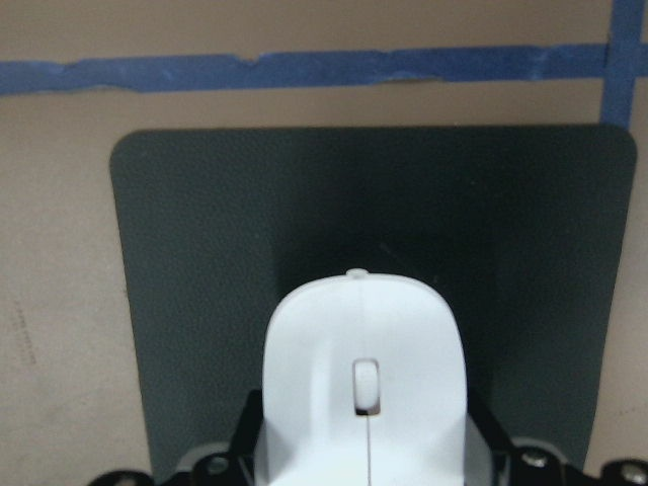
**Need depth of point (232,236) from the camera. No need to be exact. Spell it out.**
Fifteen centimetres

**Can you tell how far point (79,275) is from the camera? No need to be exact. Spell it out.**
Fifteen centimetres

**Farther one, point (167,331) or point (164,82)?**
Point (167,331)

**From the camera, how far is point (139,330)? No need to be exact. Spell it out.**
Sixteen centimetres

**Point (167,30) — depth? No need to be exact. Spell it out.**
Thirteen centimetres

